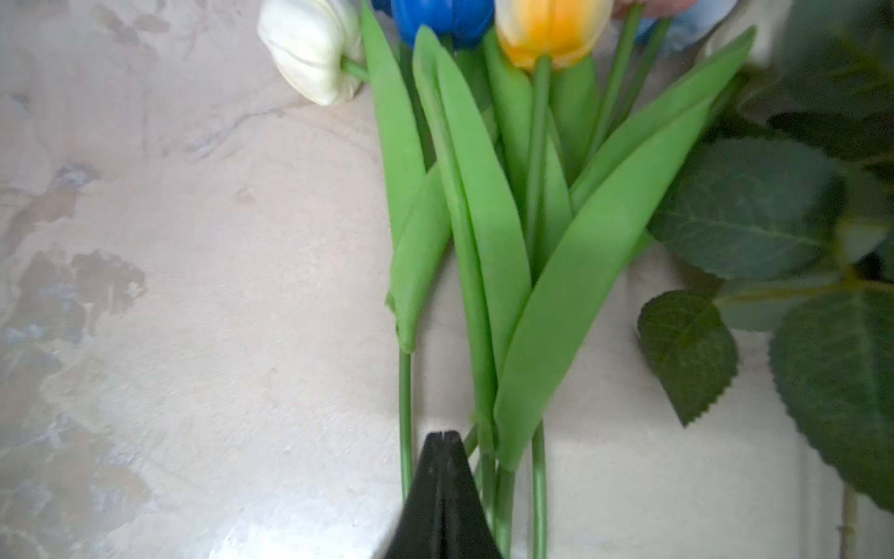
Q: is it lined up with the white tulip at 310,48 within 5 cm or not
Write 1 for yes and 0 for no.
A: 0
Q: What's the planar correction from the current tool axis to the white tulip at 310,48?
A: left by 4.6 cm, up by 10.5 cm
